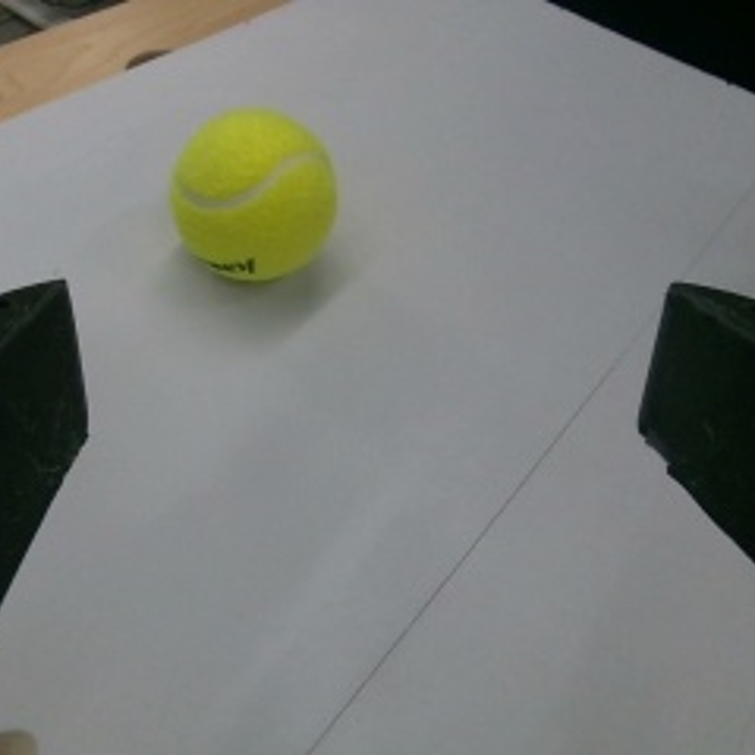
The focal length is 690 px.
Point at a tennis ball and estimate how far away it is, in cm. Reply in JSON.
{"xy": [253, 196], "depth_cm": 24.1}
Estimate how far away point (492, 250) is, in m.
0.317
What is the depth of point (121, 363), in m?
0.256
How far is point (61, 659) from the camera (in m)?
0.191
